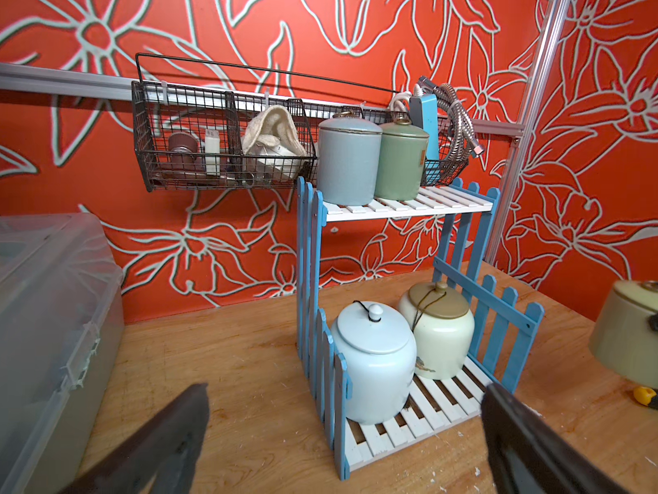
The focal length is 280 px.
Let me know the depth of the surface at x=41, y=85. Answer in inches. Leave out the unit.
15.1
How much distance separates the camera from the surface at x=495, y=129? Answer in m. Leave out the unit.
0.747
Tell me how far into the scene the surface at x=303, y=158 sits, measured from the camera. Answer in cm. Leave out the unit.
40.5
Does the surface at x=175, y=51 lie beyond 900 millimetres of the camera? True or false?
false
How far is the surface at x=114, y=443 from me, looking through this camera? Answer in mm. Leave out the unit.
359
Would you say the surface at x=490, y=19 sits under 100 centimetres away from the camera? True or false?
true
